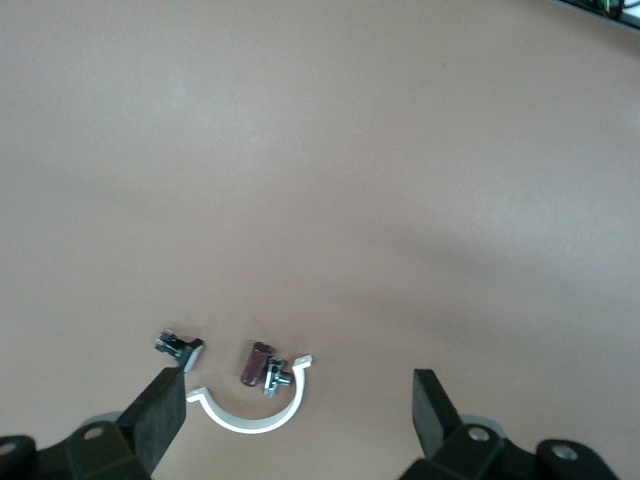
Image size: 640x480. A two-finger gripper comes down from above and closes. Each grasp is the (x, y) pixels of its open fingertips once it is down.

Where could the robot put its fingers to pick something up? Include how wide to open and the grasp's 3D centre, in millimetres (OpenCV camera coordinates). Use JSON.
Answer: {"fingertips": [[268, 405], [288, 426]], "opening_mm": 48, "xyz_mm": [-70, 271, 608]}

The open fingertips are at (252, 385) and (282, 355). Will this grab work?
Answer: Yes

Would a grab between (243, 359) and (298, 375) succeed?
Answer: No

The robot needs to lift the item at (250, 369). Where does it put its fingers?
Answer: [[260, 392], [286, 359]]

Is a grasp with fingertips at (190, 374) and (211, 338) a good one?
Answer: No

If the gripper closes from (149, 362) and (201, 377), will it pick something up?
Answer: No

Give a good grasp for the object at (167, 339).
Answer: [[153, 339], [206, 351]]

